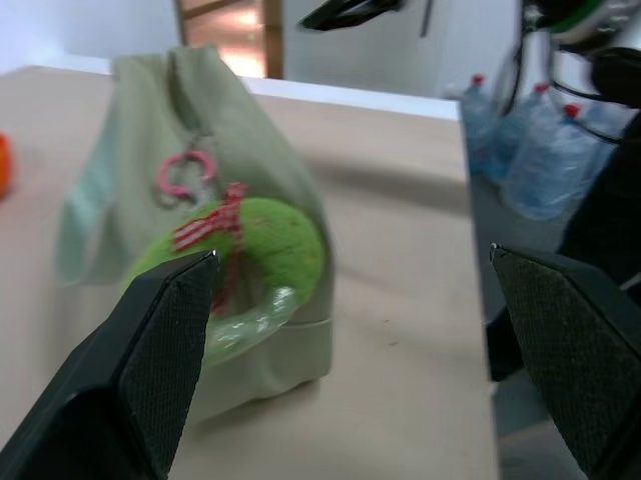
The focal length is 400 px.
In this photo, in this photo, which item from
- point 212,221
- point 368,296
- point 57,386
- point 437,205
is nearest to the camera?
point 57,386

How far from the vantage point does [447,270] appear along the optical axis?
339 millimetres

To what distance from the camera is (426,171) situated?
1.546ft

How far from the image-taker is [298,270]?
16.2 centimetres

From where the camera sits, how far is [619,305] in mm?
66

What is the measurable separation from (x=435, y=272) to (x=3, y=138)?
17.08 inches

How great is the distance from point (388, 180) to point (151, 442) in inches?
16.23

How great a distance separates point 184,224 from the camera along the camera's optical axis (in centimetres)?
14.5

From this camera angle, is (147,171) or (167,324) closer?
(167,324)

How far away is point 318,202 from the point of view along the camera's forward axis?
0.172 meters

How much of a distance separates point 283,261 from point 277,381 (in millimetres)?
93

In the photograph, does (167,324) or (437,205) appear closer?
(167,324)

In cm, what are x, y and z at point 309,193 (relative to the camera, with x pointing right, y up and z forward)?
(-0.5, 2.0, 17.1)

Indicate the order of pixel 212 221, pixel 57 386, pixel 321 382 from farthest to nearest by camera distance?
1. pixel 321 382
2. pixel 212 221
3. pixel 57 386

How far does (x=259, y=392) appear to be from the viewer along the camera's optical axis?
0.712ft

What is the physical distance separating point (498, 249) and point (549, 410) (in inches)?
1.48

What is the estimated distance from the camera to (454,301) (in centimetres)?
31.2

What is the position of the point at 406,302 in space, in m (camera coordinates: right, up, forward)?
(0.066, -0.049, 0.307)

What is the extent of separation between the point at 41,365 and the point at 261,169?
0.204m

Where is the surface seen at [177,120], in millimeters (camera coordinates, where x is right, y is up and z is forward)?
(-80, 66, 218)

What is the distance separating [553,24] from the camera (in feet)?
1.023

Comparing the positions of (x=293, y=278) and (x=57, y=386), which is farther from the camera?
(x=293, y=278)

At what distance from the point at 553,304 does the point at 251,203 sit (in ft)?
0.376
